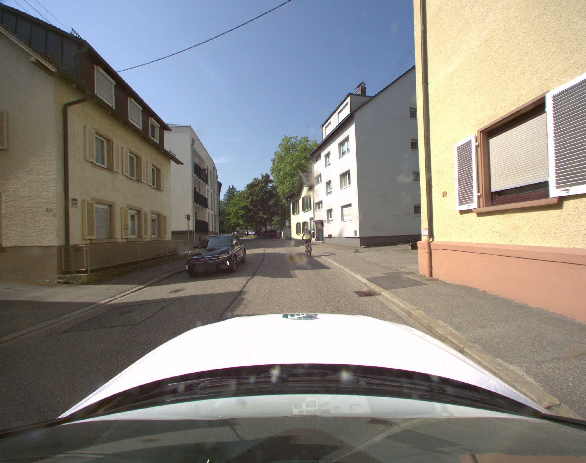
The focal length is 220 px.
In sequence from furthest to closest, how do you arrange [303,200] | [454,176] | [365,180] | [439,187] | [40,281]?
[303,200] → [365,180] → [40,281] → [439,187] → [454,176]

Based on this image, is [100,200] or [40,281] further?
[100,200]

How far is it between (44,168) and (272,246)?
655 inches

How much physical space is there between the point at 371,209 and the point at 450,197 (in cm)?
1225

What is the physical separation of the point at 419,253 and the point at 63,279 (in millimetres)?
11275

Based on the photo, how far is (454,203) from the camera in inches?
201

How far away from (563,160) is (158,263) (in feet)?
45.3

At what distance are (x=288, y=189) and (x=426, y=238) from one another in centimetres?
3949

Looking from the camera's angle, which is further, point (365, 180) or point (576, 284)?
point (365, 180)

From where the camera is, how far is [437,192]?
230 inches

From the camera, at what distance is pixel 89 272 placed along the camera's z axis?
7523 millimetres

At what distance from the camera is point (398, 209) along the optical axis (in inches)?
715

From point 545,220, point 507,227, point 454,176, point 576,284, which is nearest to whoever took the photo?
point 576,284

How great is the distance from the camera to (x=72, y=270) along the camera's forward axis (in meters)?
7.20

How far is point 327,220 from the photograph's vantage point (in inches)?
887

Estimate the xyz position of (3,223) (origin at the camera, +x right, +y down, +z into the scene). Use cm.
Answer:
(-958, -22, 715)

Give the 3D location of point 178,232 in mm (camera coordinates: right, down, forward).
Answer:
(-10774, 245, 19833)

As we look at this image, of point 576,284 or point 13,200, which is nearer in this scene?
point 576,284

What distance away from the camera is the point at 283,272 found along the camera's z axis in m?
8.21

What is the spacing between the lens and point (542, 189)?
130 inches

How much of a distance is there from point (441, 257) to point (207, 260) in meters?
7.78

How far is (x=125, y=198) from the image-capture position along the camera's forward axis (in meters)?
10.5

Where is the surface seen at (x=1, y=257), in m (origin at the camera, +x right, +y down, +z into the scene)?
(-9.61, 0.88, 7.14)
